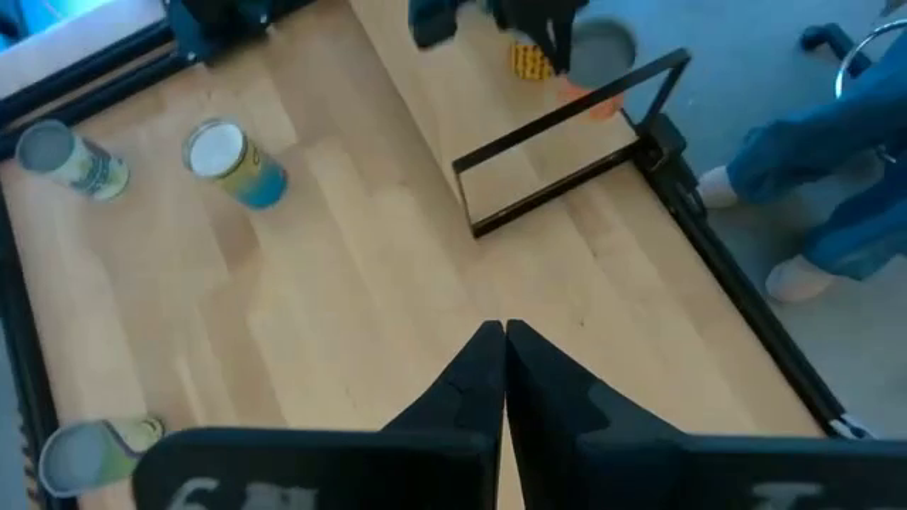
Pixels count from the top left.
Hey, how wide's the can near <224, 157>, in cm? Use a full sentence.
A gripper closing on the can near <224, 157> needs an opening of about 5.8 cm.
